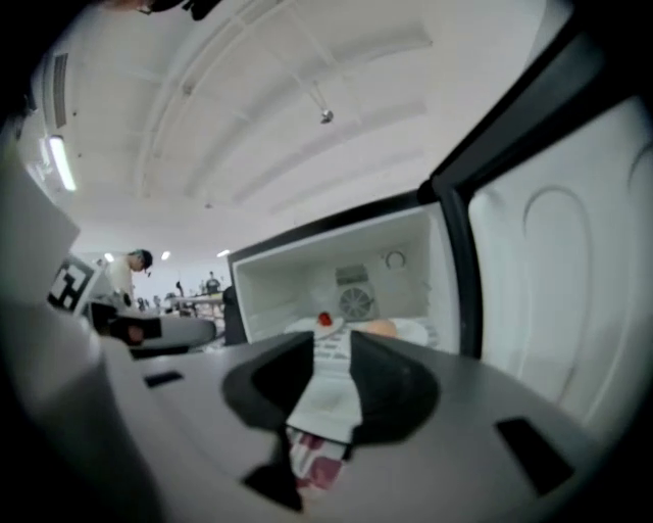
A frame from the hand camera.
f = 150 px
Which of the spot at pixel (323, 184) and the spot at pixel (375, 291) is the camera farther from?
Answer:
The spot at pixel (323, 184).
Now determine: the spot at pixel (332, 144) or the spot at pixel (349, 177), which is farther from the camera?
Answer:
The spot at pixel (349, 177).
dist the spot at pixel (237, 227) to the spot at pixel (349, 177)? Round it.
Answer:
Approximately 3.3 m.
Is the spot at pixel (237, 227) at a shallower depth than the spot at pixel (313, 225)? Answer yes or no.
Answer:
No.
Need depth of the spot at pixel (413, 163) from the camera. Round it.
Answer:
Approximately 2.9 m.
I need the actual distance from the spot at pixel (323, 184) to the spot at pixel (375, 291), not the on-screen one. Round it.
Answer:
Approximately 3.7 m.
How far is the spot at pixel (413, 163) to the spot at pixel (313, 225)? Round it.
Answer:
Approximately 3.9 m.
